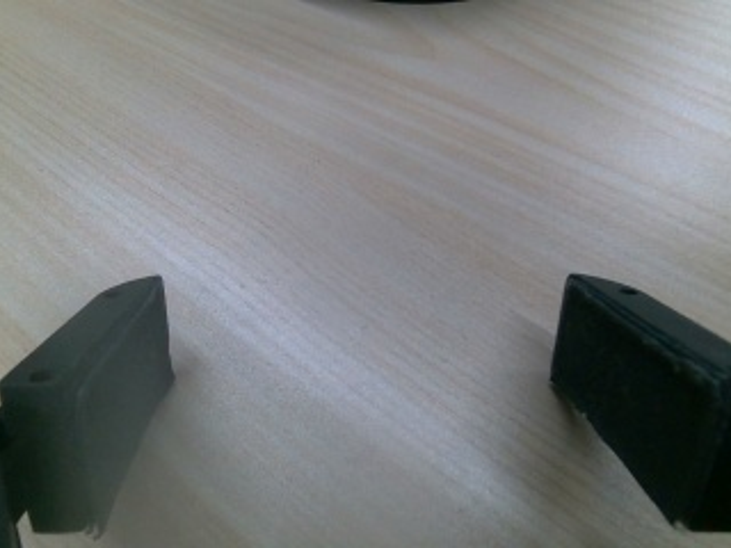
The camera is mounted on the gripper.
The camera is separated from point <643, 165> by 0.136 m.
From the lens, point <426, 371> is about 0.106 m away.
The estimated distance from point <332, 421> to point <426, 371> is 0.022 m.
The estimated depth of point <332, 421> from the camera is 0.099 m.
